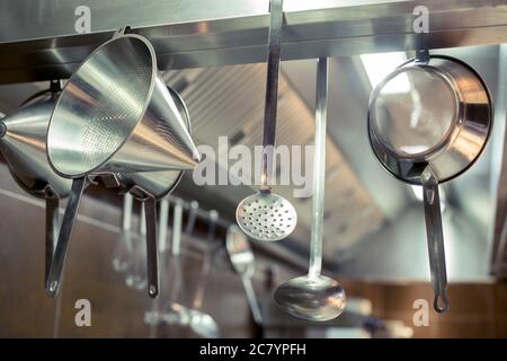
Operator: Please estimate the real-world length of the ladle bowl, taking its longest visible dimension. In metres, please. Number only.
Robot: 0.11
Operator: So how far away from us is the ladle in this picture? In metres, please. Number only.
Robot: 1.42
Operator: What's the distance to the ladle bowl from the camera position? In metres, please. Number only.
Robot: 1.41
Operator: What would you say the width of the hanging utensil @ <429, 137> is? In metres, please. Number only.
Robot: 0.18
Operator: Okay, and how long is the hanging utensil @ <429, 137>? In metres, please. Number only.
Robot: 0.40
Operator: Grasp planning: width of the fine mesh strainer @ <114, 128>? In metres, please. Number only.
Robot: 0.22
